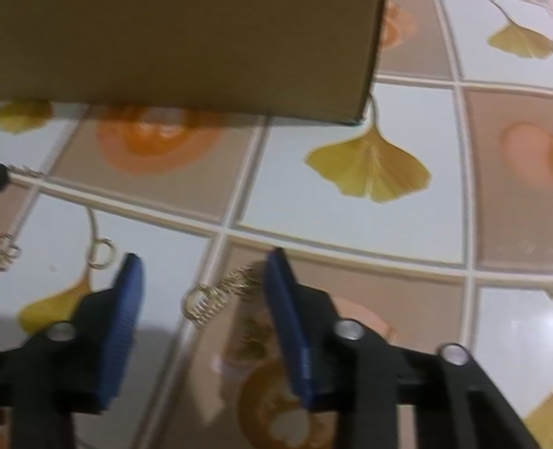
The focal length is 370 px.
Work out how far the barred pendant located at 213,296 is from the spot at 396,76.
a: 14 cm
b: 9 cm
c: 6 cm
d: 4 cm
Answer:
a: 14 cm
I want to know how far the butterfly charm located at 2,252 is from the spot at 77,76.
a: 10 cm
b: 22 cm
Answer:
a: 10 cm
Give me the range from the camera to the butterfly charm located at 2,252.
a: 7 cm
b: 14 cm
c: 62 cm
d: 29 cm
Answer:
b: 14 cm
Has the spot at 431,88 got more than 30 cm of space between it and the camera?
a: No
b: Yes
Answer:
a: No
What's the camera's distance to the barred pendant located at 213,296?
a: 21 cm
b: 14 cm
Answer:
b: 14 cm
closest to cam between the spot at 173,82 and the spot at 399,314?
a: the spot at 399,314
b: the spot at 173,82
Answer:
a: the spot at 399,314
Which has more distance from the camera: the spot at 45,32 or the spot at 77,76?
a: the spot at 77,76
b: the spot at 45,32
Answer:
a: the spot at 77,76
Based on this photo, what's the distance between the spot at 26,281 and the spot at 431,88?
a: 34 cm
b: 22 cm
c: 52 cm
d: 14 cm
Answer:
b: 22 cm
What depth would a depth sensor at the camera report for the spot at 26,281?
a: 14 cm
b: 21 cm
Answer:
a: 14 cm
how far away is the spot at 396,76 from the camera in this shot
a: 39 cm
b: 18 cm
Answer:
b: 18 cm
